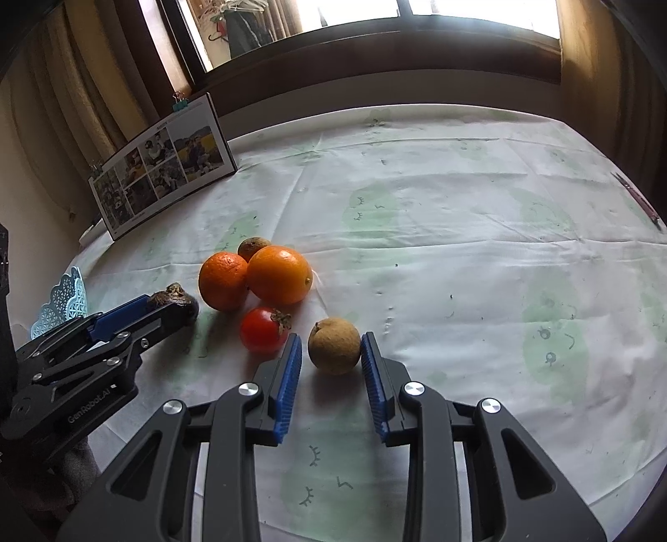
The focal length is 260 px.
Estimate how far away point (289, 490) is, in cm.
9.0
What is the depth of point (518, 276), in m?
0.129
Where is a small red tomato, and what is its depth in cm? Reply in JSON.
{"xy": [265, 328], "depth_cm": 13.2}
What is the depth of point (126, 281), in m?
0.249
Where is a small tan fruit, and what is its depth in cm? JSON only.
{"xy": [334, 341], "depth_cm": 11.4}
